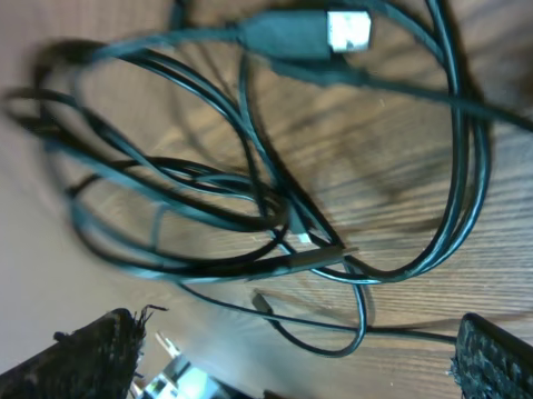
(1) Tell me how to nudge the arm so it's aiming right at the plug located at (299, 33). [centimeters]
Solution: Left: 0.1 cm / up: 7.1 cm.
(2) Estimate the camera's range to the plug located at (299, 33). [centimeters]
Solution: 11.8 cm.
